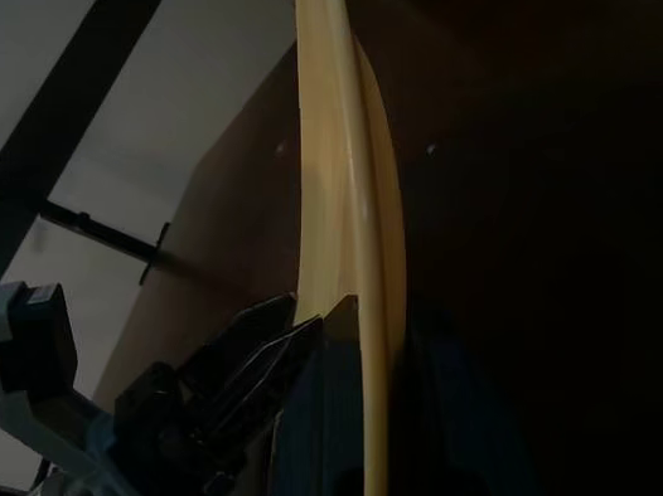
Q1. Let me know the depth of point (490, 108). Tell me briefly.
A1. Its depth is about 25.8 cm.

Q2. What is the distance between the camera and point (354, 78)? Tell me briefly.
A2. It's about 8.0 cm away.

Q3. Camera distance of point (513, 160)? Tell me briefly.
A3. Roughly 22.7 cm from the viewpoint.

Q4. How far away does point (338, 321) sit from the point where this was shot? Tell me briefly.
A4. 8.5 cm from the camera.

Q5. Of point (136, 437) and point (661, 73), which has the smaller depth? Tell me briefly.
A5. It looks like point (661, 73) is nearer.

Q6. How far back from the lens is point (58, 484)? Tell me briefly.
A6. It's roughly 23.1 cm from the lens.

